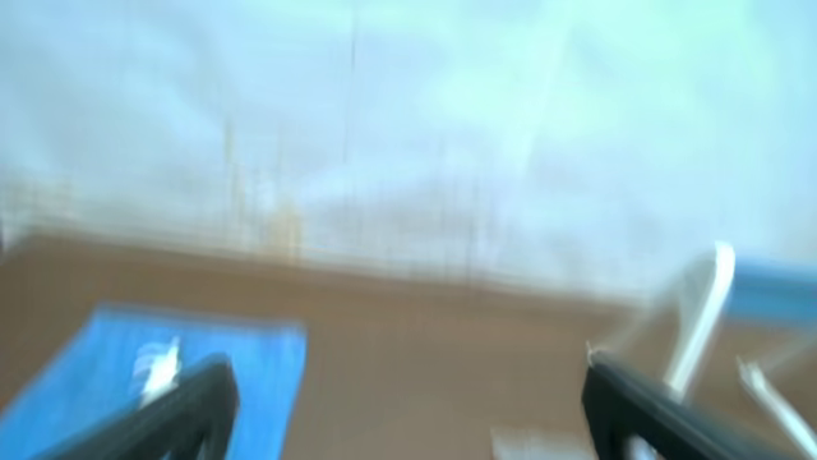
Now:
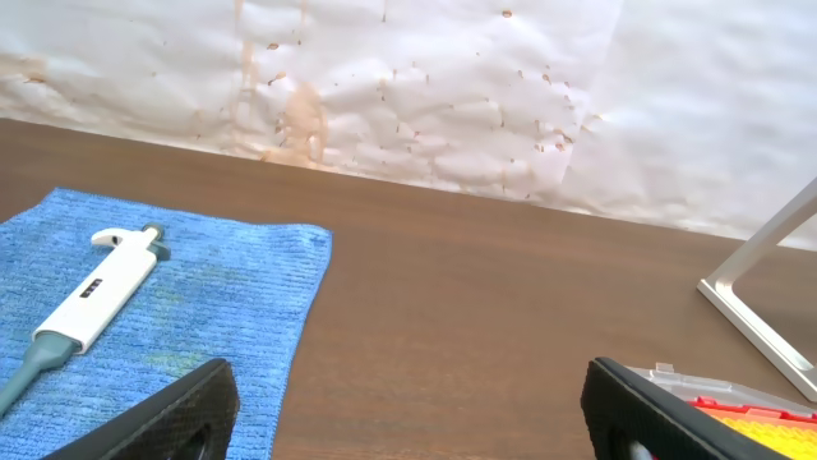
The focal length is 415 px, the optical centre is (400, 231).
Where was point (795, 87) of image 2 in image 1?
[669, 193]
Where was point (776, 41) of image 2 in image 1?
[651, 162]
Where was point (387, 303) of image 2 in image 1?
[346, 398]
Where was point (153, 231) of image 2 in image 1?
[177, 355]
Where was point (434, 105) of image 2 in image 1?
[388, 212]
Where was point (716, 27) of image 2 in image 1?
[605, 153]
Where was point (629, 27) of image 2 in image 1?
[538, 154]
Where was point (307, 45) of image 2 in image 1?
[283, 172]
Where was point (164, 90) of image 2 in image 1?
[168, 205]
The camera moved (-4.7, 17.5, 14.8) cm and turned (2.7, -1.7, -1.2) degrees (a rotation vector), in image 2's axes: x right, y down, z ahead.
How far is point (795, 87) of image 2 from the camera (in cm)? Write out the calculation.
Same point in image 1: (669, 193)
Lens distortion: small
Corrected for the turn = (669, 193) rotated by (-2.7, 1.7, 1.2) degrees = (687, 218)
Parallax in y = 218 - 87 = 131 px
Pixels from centre = 218 - 231 = -13 px
Depth = (focal length · move down - pixels from centre · move ahead) / parallax = (415 · 17.5 - (-13) · 14.8) / 131 = (7262.5 - (-192.4)) / 131 = 7454.9 / 131 = 56.9 cm
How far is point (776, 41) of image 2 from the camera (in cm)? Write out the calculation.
Same point in image 1: (651, 162)
Lens distortion: small
Corrected for the turn = (651, 162) rotated by (-2.7, 1.7, 1.2) degrees = (668, 186)
Parallax in y = 186 - 41 = 145 px
Pixels from centre = 186 - 231 = -45 px
Depth = (focal length · move down - pixels from centre · move ahead) / parallax = (415 · 17.5 - (-45) · 14.8) / 145 = (7262.5 - (-666)) / 145 = 7928.5 / 145 = 54.7 cm
